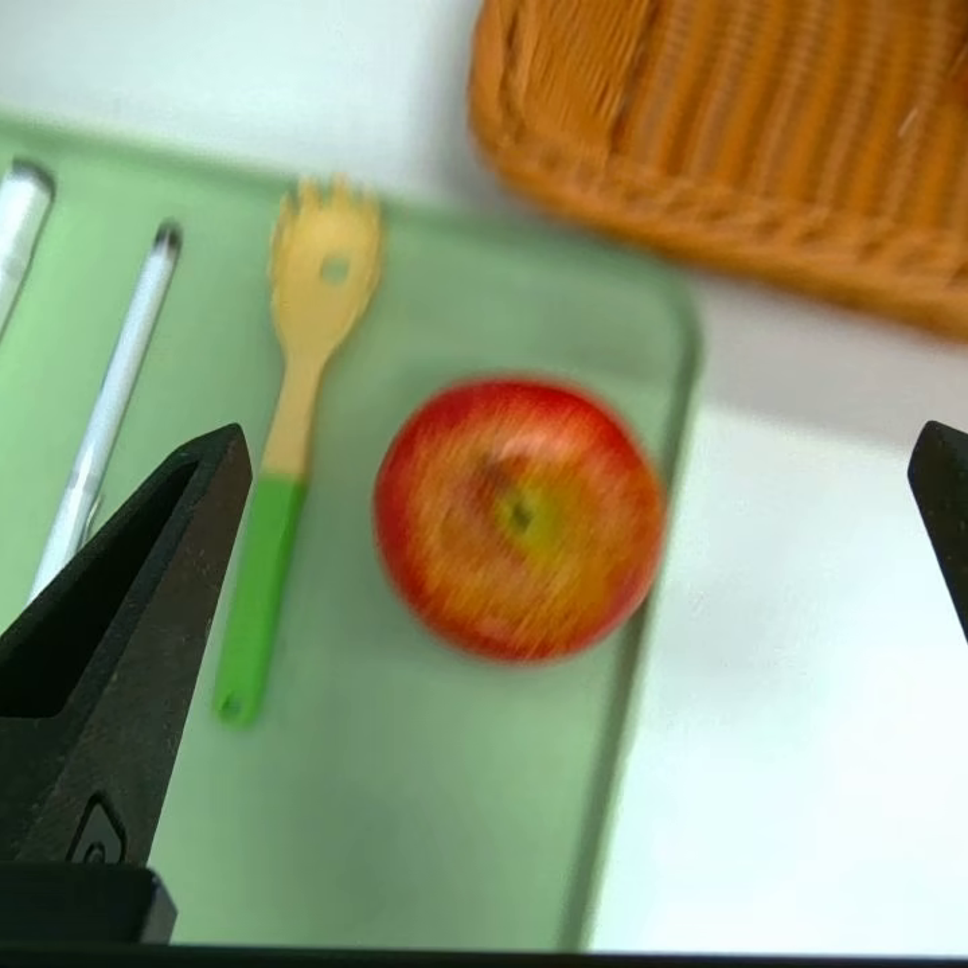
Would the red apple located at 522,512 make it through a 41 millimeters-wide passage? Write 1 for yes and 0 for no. 0
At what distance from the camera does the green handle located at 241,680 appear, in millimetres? Roughly 265 millimeters from the viewpoint.
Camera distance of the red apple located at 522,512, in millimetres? About 215 millimeters from the camera.
